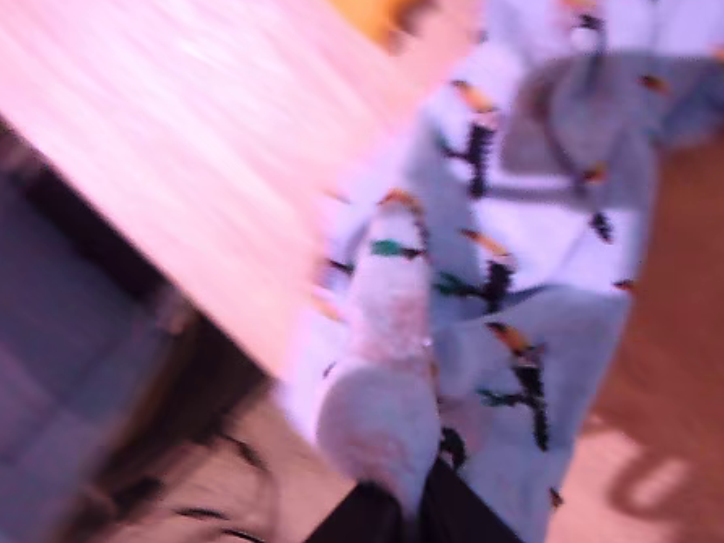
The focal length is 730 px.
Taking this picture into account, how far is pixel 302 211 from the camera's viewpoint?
261 mm

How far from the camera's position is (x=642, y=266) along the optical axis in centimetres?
26.0

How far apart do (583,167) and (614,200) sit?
0.61 inches

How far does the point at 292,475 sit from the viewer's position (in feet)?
3.67

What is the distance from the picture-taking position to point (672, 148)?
0.821 ft

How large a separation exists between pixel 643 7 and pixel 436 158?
7.8 centimetres

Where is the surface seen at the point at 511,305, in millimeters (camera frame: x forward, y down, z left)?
(255, 12, -52)

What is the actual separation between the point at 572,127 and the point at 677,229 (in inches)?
2.20

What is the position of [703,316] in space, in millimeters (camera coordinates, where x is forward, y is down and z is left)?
(263, 16, -125)

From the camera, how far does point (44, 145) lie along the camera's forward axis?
0.26 metres

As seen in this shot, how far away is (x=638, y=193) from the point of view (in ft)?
0.80

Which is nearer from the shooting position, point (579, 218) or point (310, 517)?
point (579, 218)

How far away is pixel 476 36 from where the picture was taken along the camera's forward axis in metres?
0.24

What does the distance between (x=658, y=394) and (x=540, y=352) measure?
0.186ft

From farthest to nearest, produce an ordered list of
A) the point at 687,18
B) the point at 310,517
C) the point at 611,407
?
the point at 310,517 → the point at 611,407 → the point at 687,18

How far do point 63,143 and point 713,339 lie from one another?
241mm

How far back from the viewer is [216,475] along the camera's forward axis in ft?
3.66

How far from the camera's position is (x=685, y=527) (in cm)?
28.2

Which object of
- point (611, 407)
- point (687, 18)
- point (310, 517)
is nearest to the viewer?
point (687, 18)

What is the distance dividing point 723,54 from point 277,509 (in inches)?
40.72

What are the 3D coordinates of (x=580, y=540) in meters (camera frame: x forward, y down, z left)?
(0.285, 0.108, -0.088)

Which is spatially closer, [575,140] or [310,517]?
[575,140]
